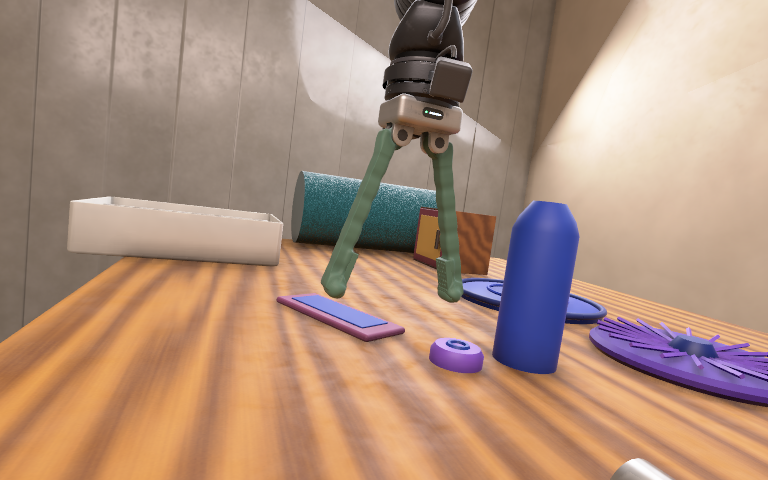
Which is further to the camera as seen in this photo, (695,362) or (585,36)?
(585,36)

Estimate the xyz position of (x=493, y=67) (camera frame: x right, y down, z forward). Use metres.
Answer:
(0.611, -0.962, 2.325)

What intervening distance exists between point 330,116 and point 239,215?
1.15m

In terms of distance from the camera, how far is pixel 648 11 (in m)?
1.85

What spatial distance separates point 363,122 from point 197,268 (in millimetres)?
1541

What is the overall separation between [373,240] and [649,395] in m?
0.93

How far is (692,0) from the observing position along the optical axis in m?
1.67

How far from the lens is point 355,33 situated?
204.2cm

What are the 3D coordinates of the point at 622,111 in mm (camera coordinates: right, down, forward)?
(1103, -594, 1928)

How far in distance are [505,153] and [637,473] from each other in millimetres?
2366

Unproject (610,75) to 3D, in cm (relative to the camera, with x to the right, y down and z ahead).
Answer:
(109.2, -79.3, 200.9)

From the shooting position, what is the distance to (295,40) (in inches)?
76.82

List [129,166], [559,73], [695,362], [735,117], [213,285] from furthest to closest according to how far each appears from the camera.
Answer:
[559,73] > [129,166] > [735,117] > [213,285] > [695,362]

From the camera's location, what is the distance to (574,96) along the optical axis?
2212mm

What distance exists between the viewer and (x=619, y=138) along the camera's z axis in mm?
1930

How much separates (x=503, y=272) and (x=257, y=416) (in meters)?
1.04

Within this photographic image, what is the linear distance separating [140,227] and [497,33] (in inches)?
86.44

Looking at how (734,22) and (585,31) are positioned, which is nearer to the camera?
(734,22)

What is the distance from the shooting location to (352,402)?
0.32 m

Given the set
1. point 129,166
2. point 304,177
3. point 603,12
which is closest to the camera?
point 304,177

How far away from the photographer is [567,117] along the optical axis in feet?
7.37

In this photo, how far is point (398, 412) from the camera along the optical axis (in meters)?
0.32
